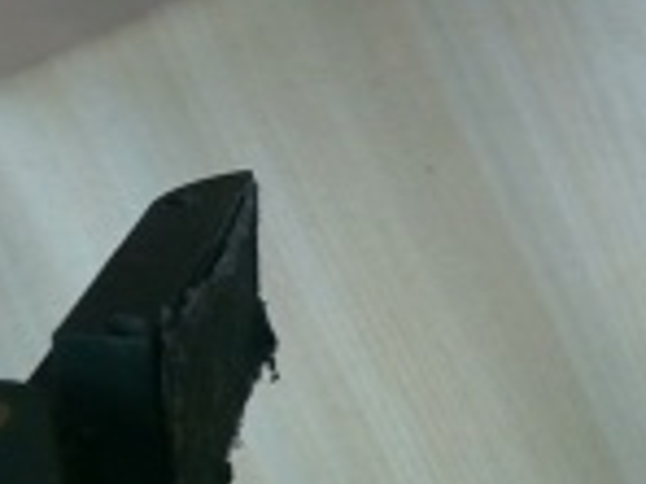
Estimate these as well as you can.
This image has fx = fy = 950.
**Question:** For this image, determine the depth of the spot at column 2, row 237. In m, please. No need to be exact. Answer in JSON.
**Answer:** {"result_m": 0.23}

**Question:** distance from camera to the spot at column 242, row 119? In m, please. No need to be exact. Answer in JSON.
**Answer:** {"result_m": 0.23}

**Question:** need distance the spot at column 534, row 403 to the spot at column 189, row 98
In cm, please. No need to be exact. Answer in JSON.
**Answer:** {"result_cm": 11}

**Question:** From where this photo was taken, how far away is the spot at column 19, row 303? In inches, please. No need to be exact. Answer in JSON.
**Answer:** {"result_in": 9}

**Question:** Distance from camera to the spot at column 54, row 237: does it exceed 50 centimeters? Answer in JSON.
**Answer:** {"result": false}

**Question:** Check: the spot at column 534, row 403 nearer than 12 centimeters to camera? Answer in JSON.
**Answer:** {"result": false}

